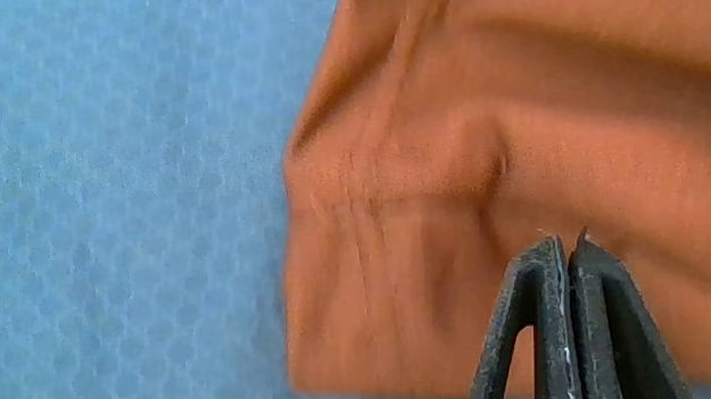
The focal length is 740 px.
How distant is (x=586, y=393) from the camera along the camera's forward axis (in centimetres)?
9.2

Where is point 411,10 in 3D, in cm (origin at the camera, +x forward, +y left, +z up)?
(17.8, -1.4, 4.3)

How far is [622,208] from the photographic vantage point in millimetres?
143

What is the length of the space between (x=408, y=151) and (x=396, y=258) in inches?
0.96

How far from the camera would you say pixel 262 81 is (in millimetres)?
198

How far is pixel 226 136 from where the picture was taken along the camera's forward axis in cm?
19.5

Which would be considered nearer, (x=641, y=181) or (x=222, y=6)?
(x=641, y=181)

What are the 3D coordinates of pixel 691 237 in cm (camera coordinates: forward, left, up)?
(13.7, -6.5, -0.7)

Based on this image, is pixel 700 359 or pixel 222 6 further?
pixel 222 6

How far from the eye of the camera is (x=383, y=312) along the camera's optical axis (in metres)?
0.163

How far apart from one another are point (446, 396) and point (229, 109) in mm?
92

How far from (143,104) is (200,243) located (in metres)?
0.040

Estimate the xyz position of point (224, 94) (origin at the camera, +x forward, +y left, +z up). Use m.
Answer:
(0.199, 0.031, 0.025)

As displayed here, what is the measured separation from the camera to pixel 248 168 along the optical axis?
19.2cm

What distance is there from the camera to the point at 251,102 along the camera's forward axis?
0.197 metres

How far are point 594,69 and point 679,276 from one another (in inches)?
1.93

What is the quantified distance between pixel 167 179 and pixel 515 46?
9.0cm

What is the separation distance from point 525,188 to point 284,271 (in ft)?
0.197

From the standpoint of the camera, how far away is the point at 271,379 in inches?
6.92

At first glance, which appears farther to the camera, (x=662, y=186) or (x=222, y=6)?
(x=222, y=6)

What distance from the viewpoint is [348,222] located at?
172mm
